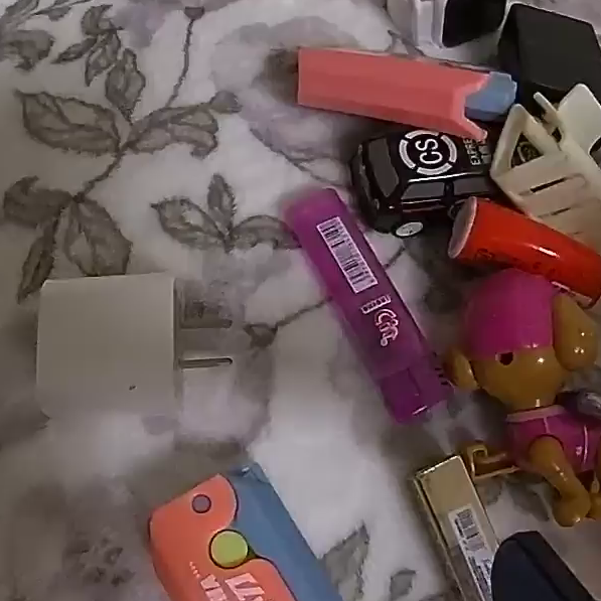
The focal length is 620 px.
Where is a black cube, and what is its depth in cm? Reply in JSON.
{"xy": [556, 55], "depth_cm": 18.5}
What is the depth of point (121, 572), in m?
0.184
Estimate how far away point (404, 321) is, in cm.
18.5
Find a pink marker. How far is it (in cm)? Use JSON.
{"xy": [390, 84], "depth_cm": 17.2}
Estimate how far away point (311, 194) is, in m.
0.209
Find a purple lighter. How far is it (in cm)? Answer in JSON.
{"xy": [365, 304], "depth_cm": 18.7}
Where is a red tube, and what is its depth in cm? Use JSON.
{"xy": [527, 255], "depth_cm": 17.3}
